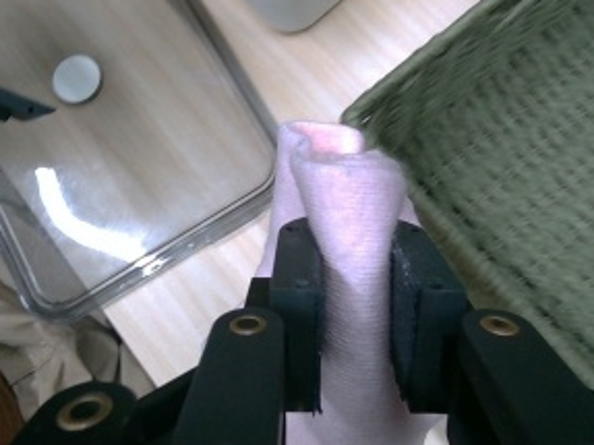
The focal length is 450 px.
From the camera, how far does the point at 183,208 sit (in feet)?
0.988

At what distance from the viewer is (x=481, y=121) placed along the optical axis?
11.10 inches

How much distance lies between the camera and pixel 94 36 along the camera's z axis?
0.329m

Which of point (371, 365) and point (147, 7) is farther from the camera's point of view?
point (147, 7)

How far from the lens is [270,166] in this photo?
0.980ft

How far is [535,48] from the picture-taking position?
0.285 m

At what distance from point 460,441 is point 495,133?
24.7 centimetres

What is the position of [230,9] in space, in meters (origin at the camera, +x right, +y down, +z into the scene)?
(-0.047, -0.151, 0.321)

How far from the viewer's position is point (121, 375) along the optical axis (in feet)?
1.140

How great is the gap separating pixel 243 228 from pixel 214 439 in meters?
0.247

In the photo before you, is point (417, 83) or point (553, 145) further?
point (553, 145)

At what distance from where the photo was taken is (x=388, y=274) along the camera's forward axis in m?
0.093

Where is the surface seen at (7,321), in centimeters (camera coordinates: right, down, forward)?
(-20.9, 7.2, 32.6)

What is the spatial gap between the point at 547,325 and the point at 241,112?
234mm

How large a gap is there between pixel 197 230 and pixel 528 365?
0.839ft

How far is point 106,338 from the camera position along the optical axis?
0.355 metres

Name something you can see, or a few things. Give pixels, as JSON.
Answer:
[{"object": "soft pink folded cloth", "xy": [342, 201]}]

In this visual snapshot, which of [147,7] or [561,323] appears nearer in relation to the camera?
[561,323]
